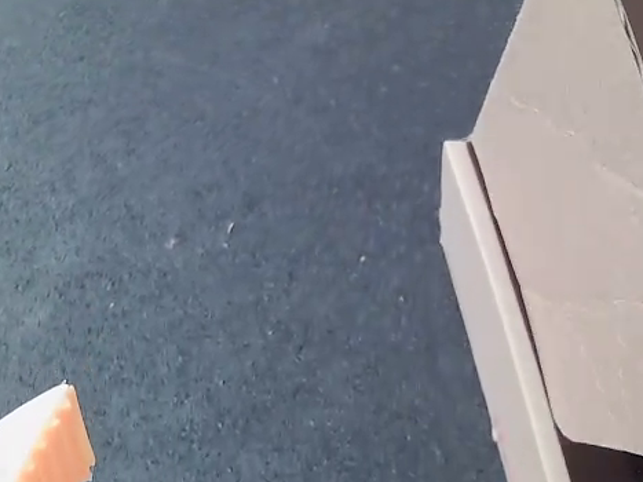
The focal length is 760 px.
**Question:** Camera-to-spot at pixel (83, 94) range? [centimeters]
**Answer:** ~34.6 centimeters

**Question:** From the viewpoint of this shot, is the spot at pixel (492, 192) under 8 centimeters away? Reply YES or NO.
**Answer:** NO

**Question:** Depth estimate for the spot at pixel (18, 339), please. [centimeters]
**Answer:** ~30.5 centimeters

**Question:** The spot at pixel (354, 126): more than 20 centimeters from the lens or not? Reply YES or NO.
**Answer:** YES

